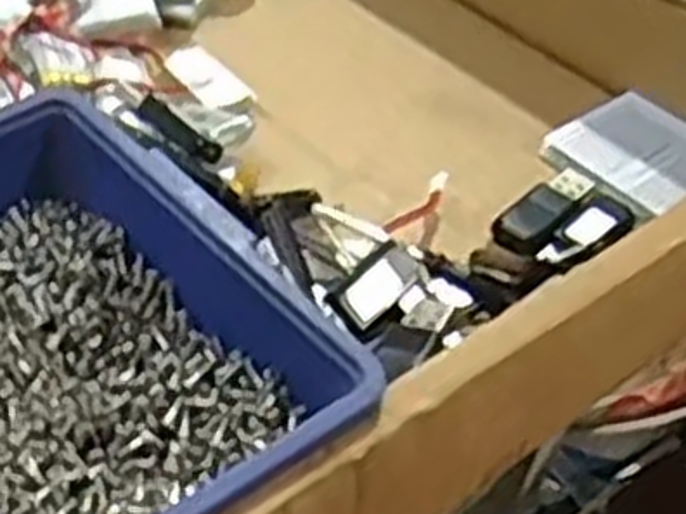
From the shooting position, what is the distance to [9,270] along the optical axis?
353 mm

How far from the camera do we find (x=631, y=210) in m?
0.46

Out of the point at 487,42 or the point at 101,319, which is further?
the point at 487,42

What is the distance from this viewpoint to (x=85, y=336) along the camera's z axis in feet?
1.15

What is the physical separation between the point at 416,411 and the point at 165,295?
80 mm

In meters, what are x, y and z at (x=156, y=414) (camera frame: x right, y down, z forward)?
(-0.048, 0.041, 0.332)

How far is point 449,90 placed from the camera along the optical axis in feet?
1.69

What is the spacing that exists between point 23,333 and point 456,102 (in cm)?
22.4

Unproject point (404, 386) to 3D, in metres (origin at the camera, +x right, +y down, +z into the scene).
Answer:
(0.015, 0.033, 0.327)

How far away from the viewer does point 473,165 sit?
19.18 inches

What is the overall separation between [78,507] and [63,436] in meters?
0.02

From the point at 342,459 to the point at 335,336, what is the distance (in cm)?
3.4

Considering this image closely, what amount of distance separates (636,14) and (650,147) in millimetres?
53

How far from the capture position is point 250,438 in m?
0.32

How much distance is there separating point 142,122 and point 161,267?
0.09 m

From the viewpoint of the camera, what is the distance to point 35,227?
1.180ft

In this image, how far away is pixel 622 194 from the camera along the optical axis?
0.47 metres

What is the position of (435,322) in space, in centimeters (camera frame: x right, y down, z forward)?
(2.5, 1.8, 36.5)

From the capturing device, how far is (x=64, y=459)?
1.053ft
